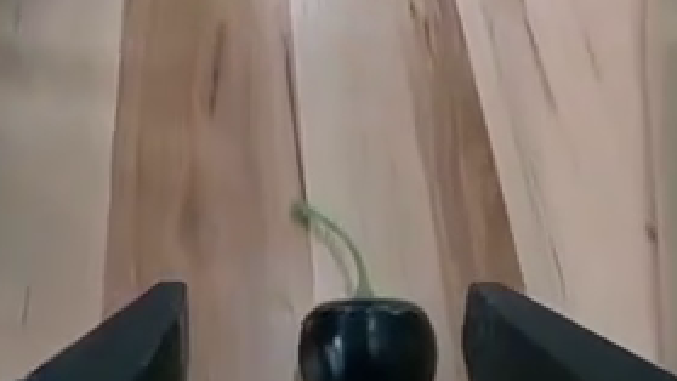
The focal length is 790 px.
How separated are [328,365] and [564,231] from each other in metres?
0.067

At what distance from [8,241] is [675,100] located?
15.8 centimetres

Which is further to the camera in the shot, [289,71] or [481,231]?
[289,71]

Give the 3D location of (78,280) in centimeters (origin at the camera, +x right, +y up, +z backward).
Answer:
(-5.5, -1.9, -16.2)

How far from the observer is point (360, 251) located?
0.559ft

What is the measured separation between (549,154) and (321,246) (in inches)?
2.32

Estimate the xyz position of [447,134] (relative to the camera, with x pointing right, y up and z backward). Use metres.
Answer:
(0.025, 0.013, -0.189)

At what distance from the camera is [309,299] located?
164 millimetres

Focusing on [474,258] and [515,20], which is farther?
[515,20]

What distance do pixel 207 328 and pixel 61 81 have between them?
0.247 ft

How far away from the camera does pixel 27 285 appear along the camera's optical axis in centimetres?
16.0

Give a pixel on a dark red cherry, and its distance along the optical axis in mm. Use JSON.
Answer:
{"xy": [367, 365], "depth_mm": 138}

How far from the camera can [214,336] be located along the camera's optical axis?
0.158 meters

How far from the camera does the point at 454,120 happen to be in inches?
7.52

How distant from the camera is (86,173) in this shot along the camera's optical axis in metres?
0.175

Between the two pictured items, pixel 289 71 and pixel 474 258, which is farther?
pixel 289 71

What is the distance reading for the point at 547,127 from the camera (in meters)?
0.192

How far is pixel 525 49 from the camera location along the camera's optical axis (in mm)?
204
